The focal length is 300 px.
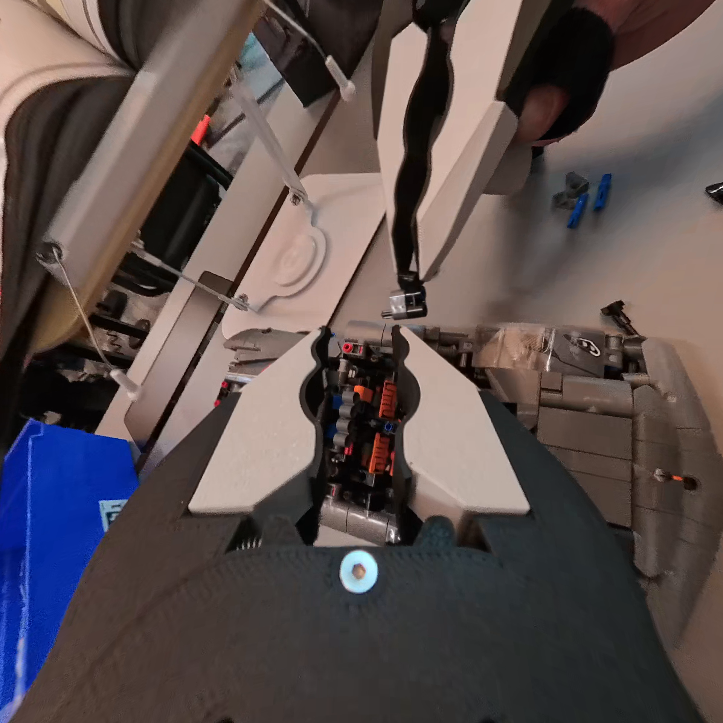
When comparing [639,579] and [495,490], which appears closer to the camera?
[495,490]

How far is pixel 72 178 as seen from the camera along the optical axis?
0.531 feet

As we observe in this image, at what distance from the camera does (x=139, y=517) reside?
0.060 metres

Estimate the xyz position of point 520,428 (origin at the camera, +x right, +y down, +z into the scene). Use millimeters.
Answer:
(42, 18, 81)

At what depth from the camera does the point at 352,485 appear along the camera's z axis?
17.8 cm

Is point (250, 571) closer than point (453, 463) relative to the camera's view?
Yes

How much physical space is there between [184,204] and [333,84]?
0.913 meters

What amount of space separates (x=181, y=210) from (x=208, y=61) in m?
1.108

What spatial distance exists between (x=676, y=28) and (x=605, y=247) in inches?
3.72

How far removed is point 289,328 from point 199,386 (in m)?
0.153

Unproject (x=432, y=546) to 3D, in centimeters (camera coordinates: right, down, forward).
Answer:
(1.3, 3.4, 5.5)

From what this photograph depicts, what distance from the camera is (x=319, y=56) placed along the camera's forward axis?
1.239 feet

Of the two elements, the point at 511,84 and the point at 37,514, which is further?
the point at 37,514

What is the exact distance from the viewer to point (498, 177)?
0.132m

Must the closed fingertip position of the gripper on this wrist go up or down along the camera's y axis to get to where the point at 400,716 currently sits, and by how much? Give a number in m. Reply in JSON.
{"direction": "down", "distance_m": 0.058}

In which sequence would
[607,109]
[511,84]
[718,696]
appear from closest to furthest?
[511,84]
[718,696]
[607,109]

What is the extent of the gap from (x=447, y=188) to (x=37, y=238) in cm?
21.1

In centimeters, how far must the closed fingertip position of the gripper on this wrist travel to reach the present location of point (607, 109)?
23.9

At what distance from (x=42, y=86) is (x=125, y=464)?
39.0 cm

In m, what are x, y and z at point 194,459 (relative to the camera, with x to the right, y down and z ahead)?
(-0.040, 0.023, 0.072)

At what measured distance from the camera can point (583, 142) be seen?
21.1cm

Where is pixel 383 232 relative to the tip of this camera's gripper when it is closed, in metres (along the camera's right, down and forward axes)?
(0.020, -0.107, 0.136)

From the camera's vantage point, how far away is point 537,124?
4.52 inches

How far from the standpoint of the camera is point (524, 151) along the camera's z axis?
13.6cm

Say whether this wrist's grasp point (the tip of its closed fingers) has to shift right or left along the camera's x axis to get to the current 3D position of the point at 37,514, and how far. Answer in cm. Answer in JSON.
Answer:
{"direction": "left", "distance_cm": 28.6}

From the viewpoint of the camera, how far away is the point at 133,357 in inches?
74.72

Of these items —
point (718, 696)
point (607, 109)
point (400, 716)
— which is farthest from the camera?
point (607, 109)
